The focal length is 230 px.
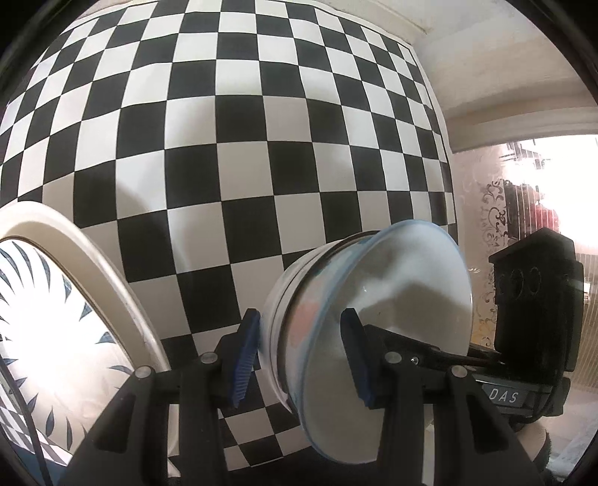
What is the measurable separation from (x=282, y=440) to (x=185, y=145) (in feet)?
0.95

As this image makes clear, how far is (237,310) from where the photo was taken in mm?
167

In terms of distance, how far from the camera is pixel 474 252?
0.37 metres

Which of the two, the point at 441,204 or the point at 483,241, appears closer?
the point at 441,204

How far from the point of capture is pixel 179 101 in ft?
0.43

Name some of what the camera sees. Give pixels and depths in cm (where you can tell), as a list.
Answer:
- blue-rimmed bowl (377, 313)
- large plate (55, 325)
- black-and-white checkered tablecloth (261, 150): 16.6 cm

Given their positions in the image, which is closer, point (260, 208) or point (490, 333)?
point (260, 208)

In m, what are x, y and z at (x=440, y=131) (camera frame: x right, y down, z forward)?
(0.218, -0.192, 0.269)

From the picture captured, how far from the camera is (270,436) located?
178mm

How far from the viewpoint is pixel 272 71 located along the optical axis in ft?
0.52

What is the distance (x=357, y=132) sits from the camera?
205 mm

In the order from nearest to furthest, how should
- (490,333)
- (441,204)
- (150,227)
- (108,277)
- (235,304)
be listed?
1. (108,277)
2. (150,227)
3. (235,304)
4. (441,204)
5. (490,333)

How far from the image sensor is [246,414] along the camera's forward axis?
16.9 cm

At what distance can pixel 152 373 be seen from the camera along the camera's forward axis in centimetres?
6.2

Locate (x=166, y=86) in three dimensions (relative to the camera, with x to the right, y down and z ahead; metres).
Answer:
(-0.107, -0.135, 0.123)

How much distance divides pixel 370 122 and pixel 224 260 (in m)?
0.20

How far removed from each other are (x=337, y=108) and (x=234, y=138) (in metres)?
0.11
